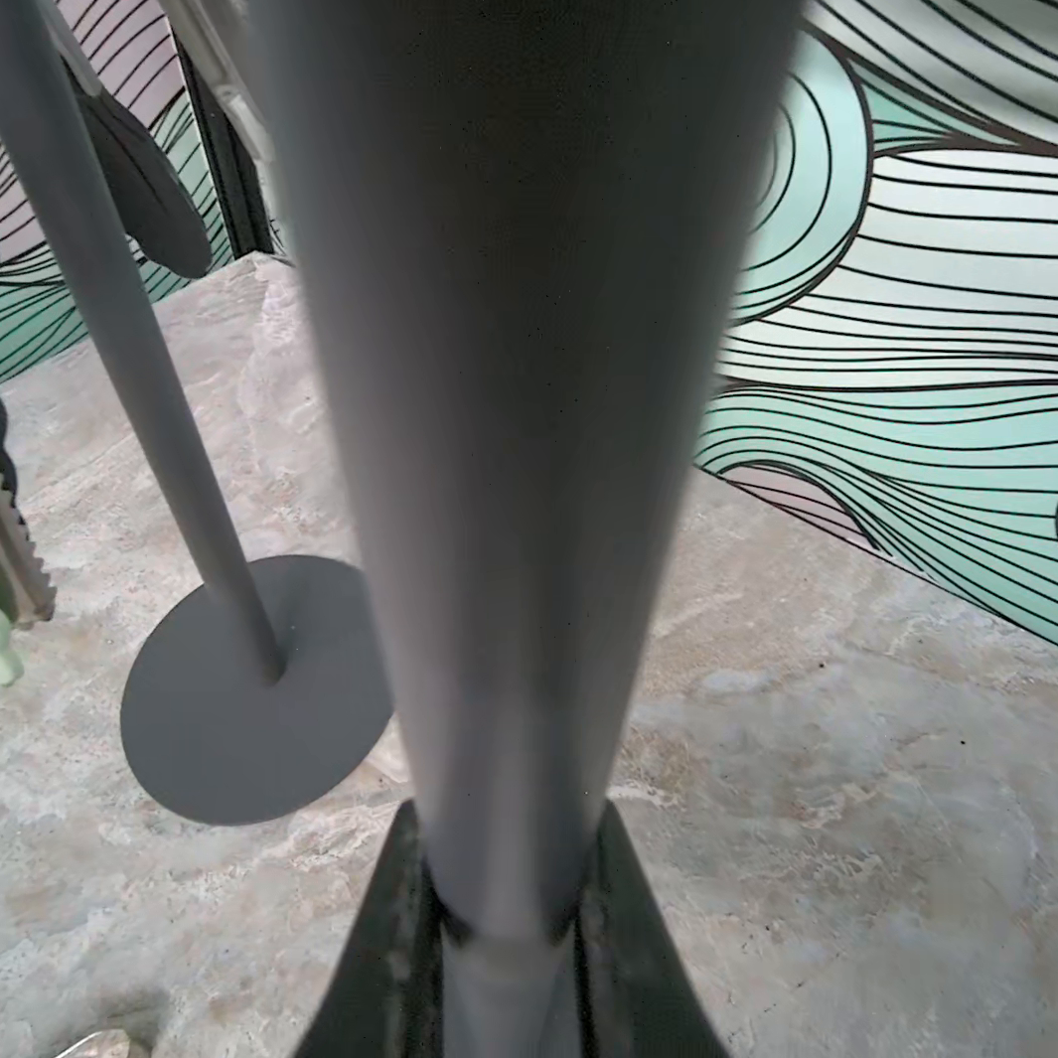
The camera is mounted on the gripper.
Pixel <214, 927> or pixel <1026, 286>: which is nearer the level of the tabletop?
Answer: pixel <214, 927>
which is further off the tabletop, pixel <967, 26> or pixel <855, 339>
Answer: pixel <967, 26>
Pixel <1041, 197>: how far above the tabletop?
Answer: 20.7 centimetres
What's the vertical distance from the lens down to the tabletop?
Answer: 32.8 centimetres
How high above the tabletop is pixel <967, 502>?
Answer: 5.1 centimetres
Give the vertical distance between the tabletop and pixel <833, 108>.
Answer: 21.9 centimetres
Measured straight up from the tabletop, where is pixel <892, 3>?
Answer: 26.3 centimetres
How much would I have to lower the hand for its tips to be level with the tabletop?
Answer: 22.6 centimetres
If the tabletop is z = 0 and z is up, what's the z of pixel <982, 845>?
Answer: 0.0 centimetres
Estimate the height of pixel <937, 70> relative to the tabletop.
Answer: 24.3 centimetres
